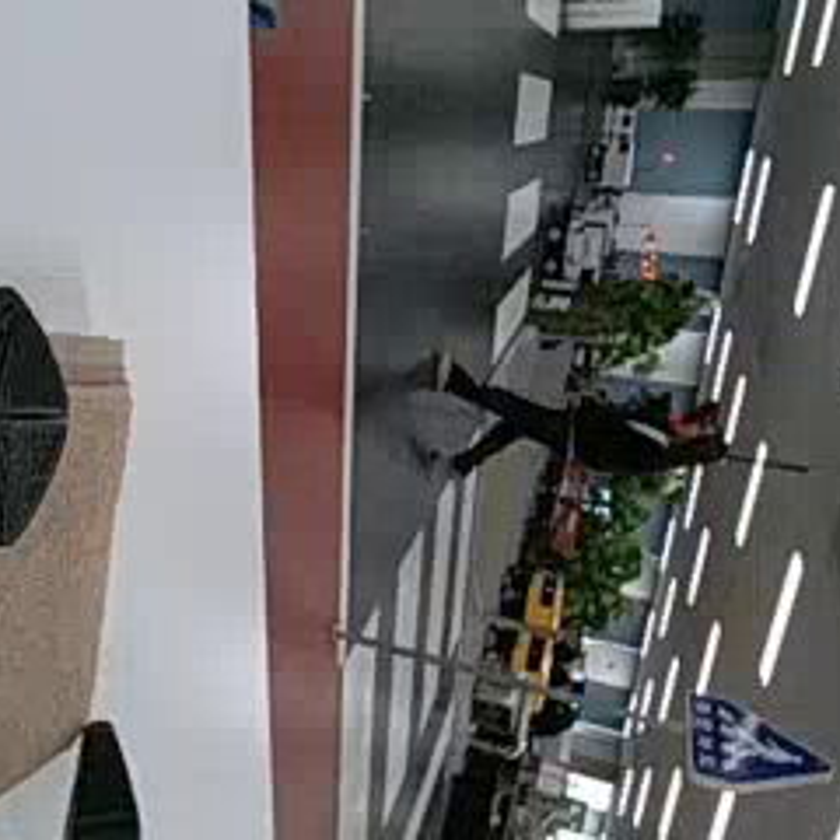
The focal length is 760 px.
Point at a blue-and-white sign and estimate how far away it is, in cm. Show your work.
Pixel: (743, 747)
Edges: (686, 737), (827, 761)
Span in pixels = √((827 − 686)² + (761 − 737)²) = 143 px
True span ≈ 51.5 cm
Distance = focal length × true span ÷ span in pixels = 760 × 51.5 ÷ 143 = 273.7 cm
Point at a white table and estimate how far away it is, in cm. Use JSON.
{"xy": [180, 526], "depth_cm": 47.4}
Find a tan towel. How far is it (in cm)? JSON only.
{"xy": [15, 645], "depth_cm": 30.5}
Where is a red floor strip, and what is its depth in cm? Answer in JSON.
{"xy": [309, 351], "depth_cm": 286.3}
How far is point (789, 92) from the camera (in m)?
9.825
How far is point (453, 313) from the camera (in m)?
5.045
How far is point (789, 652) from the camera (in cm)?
590.0
